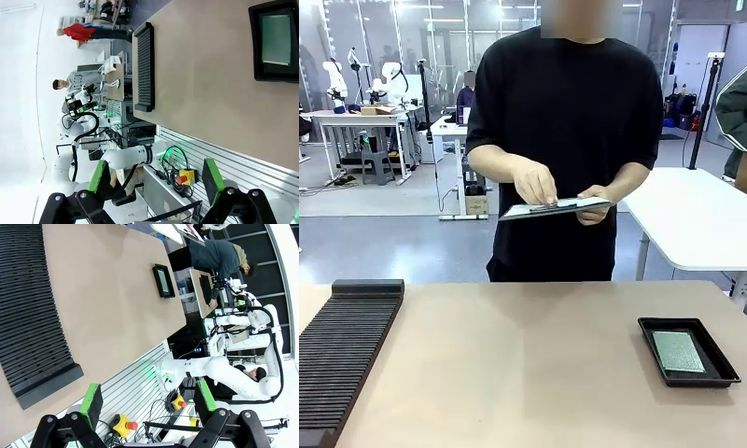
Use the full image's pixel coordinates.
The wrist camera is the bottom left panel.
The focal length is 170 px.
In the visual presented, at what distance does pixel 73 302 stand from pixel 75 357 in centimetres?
15.4

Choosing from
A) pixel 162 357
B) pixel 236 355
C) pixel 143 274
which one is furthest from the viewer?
pixel 236 355

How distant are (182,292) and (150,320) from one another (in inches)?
63.49

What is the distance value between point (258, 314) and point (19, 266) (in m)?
1.03

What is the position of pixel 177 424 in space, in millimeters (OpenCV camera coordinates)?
(196, 591, 1053)

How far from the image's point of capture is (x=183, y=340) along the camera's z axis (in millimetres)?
2222

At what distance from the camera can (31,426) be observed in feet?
0.92

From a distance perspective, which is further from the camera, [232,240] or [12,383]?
[232,240]

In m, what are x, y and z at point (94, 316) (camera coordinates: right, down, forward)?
(-0.168, -0.065, 0.496)

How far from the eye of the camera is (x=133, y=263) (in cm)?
69.7

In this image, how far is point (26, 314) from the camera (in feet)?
0.99

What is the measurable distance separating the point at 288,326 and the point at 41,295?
5258mm

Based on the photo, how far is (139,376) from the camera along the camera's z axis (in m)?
0.87

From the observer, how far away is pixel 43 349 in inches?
12.92

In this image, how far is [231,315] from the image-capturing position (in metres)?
1.78

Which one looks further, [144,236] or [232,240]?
[232,240]

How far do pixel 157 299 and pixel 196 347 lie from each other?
6.650ft

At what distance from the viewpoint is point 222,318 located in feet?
6.13

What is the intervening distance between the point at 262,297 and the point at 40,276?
4930 millimetres

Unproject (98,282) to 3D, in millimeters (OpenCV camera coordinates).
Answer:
(-167, -187, 525)

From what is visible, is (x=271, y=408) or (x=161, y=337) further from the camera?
(x=271, y=408)

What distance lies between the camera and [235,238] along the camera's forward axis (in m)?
3.56

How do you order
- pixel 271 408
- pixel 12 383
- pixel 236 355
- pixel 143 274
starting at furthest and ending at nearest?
pixel 236 355 → pixel 271 408 → pixel 143 274 → pixel 12 383
